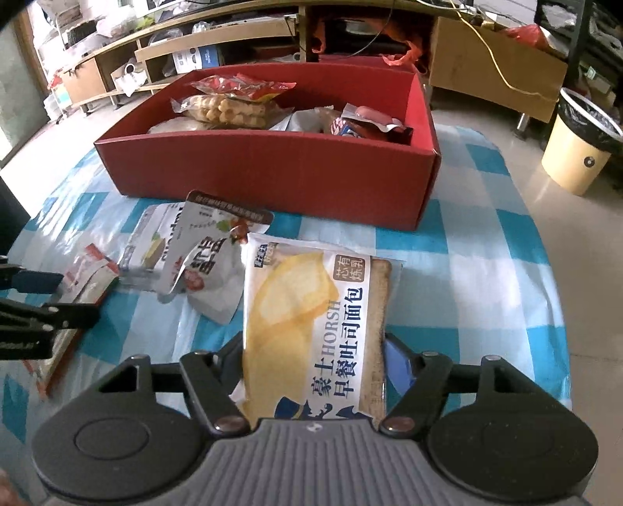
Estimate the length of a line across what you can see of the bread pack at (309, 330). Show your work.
True span ≈ 6.6 cm
Opposite edges: (243, 330), (383, 331)
Apparent span = √((383 - 243)² + (331 - 330)²) = 140 px
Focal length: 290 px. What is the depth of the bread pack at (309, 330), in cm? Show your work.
Distance = focal length · true span / apparent span = 290 · 6.6 / 140 = 13.7 cm
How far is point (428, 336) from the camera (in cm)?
16.7
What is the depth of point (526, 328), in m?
0.161
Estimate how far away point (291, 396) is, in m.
0.122
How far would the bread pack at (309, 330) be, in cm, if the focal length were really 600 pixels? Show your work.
Distance = focal length · true span / apparent span = 600 · 6.6 / 140 = 28.3 cm
